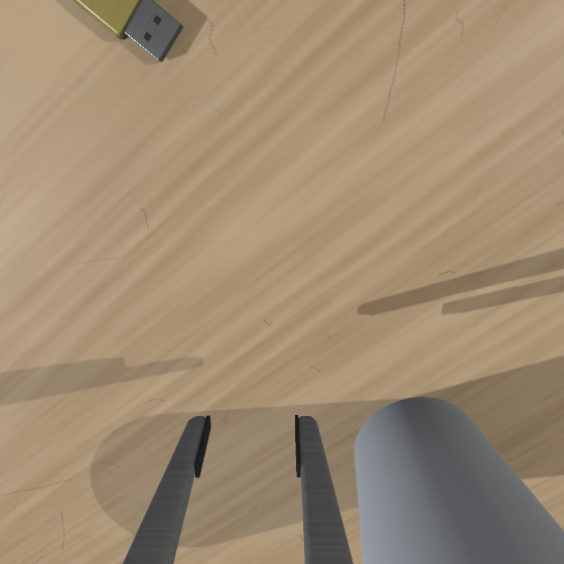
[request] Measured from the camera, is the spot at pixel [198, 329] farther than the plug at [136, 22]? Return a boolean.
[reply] true
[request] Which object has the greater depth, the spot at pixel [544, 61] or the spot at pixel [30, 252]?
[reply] the spot at pixel [30, 252]
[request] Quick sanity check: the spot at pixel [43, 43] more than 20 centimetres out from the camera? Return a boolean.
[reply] false
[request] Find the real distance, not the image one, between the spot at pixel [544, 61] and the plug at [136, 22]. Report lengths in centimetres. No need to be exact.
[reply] approximately 12 centimetres
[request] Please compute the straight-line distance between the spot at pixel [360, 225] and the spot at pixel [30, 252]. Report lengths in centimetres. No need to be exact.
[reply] approximately 12 centimetres
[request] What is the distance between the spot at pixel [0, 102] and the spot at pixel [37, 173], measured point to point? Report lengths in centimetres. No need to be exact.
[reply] approximately 2 centimetres
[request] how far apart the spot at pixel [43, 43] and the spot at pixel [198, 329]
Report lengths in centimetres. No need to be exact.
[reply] approximately 11 centimetres
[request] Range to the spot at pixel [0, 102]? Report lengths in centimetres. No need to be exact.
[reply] approximately 13 centimetres
